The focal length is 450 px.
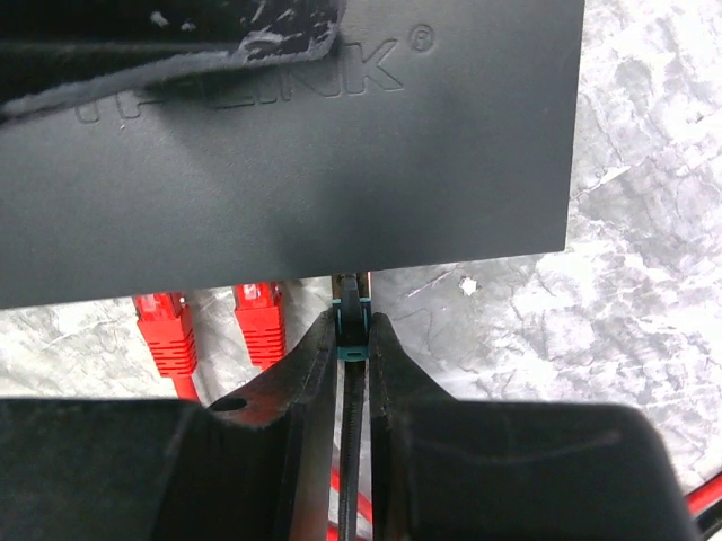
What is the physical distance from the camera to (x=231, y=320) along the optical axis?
0.15 m

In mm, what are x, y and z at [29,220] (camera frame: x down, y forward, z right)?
(-12, 109, -84)

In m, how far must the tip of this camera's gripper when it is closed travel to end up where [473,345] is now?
0.04

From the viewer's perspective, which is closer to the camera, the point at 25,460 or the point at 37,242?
the point at 25,460

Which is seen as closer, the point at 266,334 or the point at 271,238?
the point at 271,238

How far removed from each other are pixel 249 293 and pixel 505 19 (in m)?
0.10

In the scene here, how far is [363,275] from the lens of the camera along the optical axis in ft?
0.44

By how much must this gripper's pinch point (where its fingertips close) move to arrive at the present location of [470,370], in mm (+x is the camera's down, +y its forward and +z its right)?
(19, 12, 42)

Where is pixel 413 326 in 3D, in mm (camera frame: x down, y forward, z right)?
(20, 154, 15)

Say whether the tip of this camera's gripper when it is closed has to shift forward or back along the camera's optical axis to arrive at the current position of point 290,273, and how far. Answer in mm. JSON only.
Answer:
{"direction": "back", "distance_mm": 32}

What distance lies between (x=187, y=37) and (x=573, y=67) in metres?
0.08

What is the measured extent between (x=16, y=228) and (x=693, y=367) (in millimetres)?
224

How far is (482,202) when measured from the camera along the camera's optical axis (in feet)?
0.37

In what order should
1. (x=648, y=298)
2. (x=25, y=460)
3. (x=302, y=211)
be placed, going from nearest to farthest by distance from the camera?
(x=25, y=460) → (x=302, y=211) → (x=648, y=298)

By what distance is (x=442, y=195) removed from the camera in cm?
11.1

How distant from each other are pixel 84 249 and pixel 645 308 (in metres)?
0.18

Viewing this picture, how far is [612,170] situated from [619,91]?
0.075 ft

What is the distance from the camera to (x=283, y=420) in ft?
0.20

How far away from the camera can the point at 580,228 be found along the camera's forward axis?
143mm

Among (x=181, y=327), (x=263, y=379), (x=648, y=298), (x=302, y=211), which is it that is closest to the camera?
(x=263, y=379)

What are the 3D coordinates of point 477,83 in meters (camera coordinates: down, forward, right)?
(-0.042, 0.101, 0.025)

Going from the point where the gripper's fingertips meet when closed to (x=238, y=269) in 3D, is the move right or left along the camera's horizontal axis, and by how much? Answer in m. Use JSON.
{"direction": "left", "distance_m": 0.029}

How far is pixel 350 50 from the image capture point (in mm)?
98

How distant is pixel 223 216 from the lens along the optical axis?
11.1 centimetres

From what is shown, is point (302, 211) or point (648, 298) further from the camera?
point (648, 298)

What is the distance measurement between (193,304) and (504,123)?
4.32 inches

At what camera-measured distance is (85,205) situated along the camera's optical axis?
10.8 centimetres
